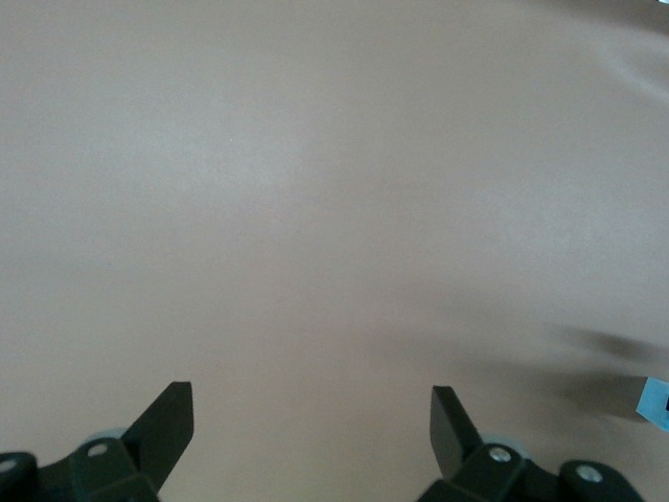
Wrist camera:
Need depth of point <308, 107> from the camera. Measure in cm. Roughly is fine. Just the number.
61
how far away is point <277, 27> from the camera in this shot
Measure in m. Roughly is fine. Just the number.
0.60
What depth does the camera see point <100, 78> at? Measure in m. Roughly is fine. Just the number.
0.61
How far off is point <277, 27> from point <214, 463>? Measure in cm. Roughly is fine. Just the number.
69
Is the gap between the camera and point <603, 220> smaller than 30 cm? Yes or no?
no
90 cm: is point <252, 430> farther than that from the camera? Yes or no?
no
